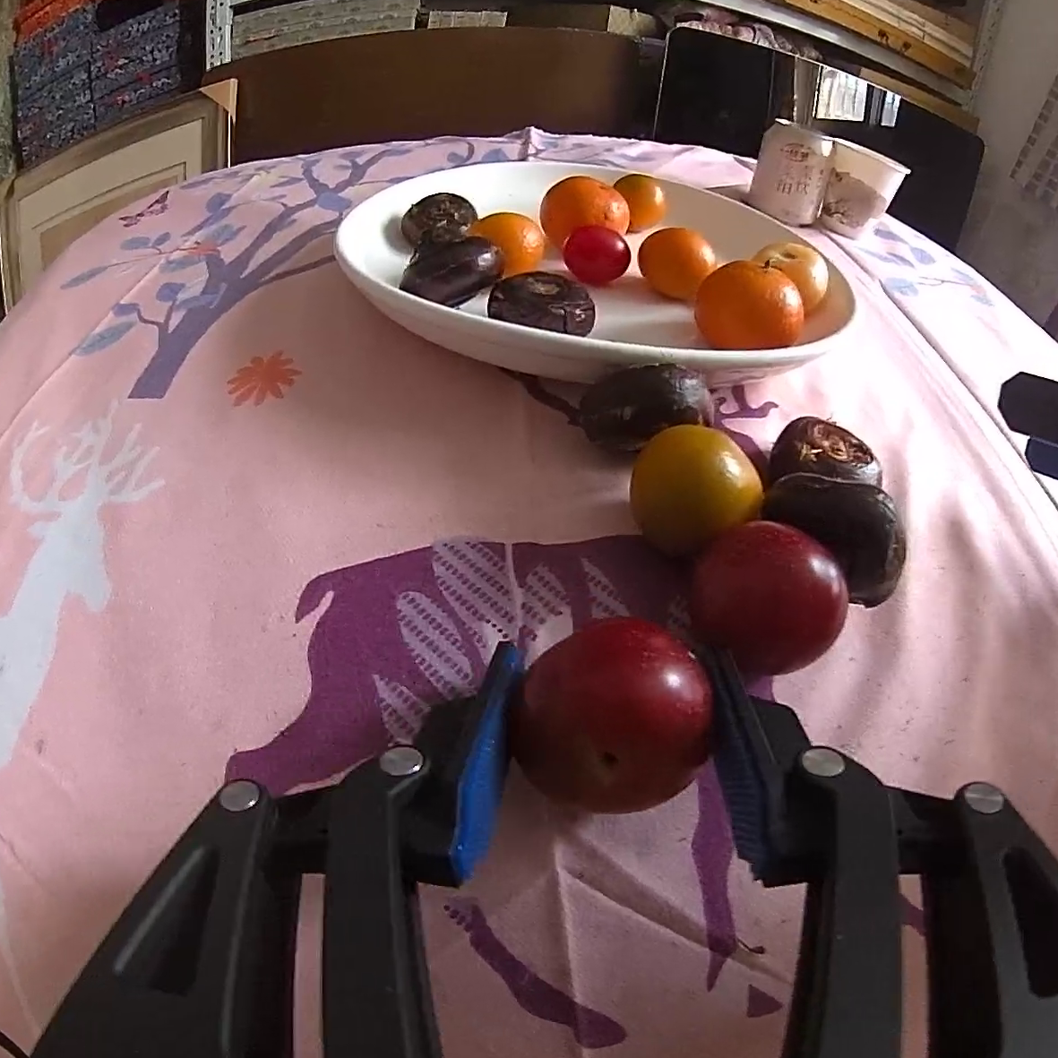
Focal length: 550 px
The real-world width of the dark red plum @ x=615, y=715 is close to 3.7 cm.
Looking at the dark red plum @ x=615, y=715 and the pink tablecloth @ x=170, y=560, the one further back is the pink tablecloth.
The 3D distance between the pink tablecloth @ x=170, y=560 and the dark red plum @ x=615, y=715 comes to 14.2 cm.
